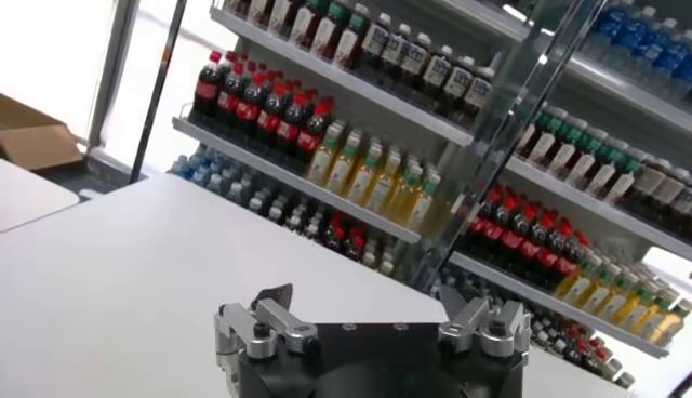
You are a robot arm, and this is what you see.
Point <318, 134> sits 1111 millimeters from the camera.
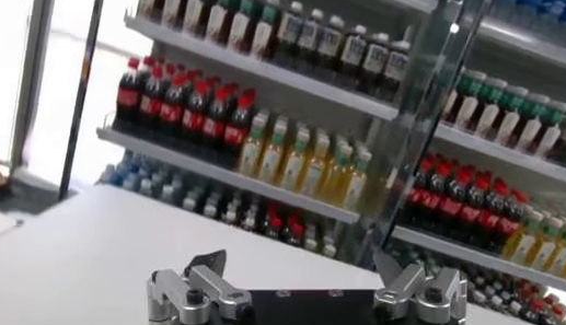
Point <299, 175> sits 1144 millimeters from the camera.
